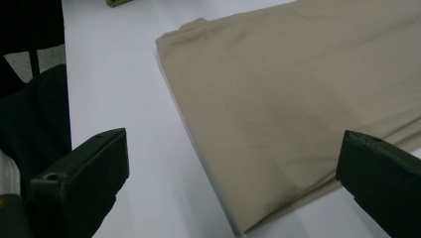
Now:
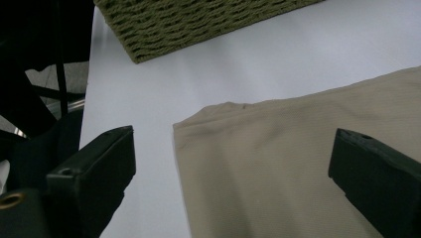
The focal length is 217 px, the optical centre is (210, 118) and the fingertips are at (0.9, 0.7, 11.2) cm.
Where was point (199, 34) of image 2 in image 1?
out of view
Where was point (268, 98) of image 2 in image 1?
[234, 12]
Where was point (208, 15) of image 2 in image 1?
out of view
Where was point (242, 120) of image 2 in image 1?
[215, 27]
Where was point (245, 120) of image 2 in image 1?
[218, 27]
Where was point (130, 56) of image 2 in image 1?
[106, 0]
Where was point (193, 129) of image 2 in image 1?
[174, 38]
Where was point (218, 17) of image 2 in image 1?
out of view
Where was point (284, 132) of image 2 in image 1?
[250, 32]
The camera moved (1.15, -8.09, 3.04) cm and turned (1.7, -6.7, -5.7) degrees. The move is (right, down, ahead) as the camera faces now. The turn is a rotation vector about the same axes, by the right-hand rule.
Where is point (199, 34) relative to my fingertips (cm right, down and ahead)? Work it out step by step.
In image 1: out of view, so can't triangulate
Estimated depth ≈ 25.6 cm
Right of the camera ≈ -1.3 cm
Down from the camera ≈ -10.1 cm
From the fingertips = (right, down, depth) − fingertips = (-1.3, -10.1, 25.6) − (0.9, 0.7, 11.2) = (-2.2, -10.8, 14.4) cm
If I closed now, would that point be between the fingertips? no
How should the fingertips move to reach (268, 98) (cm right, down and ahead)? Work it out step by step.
In image 1: (234, 12)
Lens distortion: small
Without the rotation = (234, 12) rotated by (-1.7, 6.7, 5.7) degrees = (270, 22)
Parallax in y = 22 − 98 = -76 px
Pixels from centre = 22 − 118 = -96 px
Depth = (focal length × move down − pixels from centre × move ahead) / parallax = (217 × (-8.09) − (-96) × 3.04) / (-76) = (-1755.53 − (-291.84)) / (-76) = -1463.69 / (-76) = 19.3 cm
Right of the camera = (x − centre x) × depth / focal length = (268 − 210) × 19.3 / 217 = 5.2 cm
Down from the camera = (y − centre y) × depth / focal length = (98 − 118) × 19.3 / 217 = -1.8 cm
From the fingertips = (right, down, depth) − fingertips = (5.2, -1.8, 19.3) − (0.9, 0.7, 11.2) = (4.3, -2.5, 8.1) cm
If I closed now, would that point be between the fingertips? no
